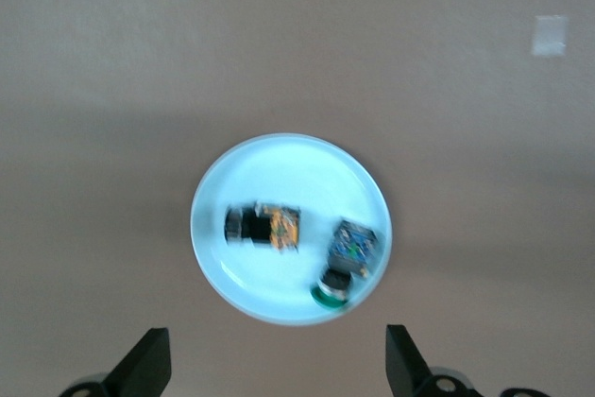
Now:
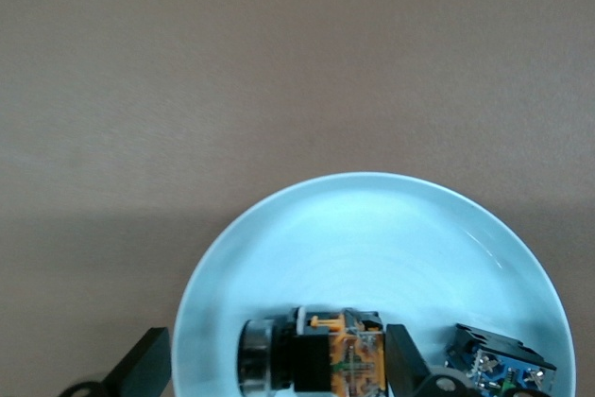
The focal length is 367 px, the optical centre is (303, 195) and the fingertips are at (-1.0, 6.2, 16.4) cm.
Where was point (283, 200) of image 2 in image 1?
[253, 145]
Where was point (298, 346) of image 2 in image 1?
[256, 221]
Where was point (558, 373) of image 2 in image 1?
[382, 245]
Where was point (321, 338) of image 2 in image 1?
[268, 219]
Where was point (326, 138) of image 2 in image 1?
[281, 110]
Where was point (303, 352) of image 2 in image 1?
[258, 224]
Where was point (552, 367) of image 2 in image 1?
[376, 240]
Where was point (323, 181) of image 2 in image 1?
[275, 137]
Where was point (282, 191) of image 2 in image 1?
[252, 140]
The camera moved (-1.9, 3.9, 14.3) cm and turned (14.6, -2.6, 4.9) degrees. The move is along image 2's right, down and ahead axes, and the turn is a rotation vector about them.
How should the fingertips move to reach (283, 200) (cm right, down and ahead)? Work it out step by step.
In image 1: (253, 145)
Lens distortion: small
With the camera's turn undone = (253, 145) rotated by (-14.6, 2.6, -4.9) degrees = (270, 243)
Disparity in y = 243 - 200 = 43 px
Pixels from centre = 243 - 195 = 48 px
Depth = (focal length × move down - pixels from centre × move ahead) / disparity = (367 × 3.9 - 48 × 14.3) / 43 = (1431.3 - 686.4) / 43 = 744.9 / 43 = 17.3 cm
Right of the camera = (x - centre x) × depth / focal length = (283 - 303) × 17.3 / 367 = -0.9 cm
Down from the camera = (y - centre y) × depth / focal length = (200 - 195) × 17.3 / 367 = 0.2 cm
From the fingertips = (right, down, depth) - fingertips = (-0.9, 0.2, 17.3) - (-1.0, 6.2, 16.4) = (0.1, -6.0, 0.9) cm
Would closing now pinch that exact spot? no
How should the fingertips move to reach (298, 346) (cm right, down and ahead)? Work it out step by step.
In image 1: (256, 221)
Lens distortion: small
With the camera's turn undone = (256, 221) rotated by (-14.6, 2.6, -4.9) degrees = (277, 322)
Disparity in y = 322 - 346 = -24 px
Pixels from centre = 322 - 195 = 127 px
Depth = (focal length × move down - pixels from centre × move ahead) / disparity = (367 × 3.9 - 127 × 14.3) / (-24) = (1431.3 - 1816.1) / (-24) = -384.8 / (-24) = 16.0 cm
Right of the camera = (x - centre x) × depth / focal length = (298 - 303) × 16.0 / 367 = -0.2 cm
Down from the camera = (y - centre y) × depth / focal length = (346 - 195) × 16.0 / 367 = 6.6 cm
From the fingertips = (right, down, depth) - fingertips = (-0.2, 6.6, 16.0) - (-1.0, 6.2, 16.4) = (0.8, 0.4, -0.4) cm
Would closing now pinch that exact spot? yes
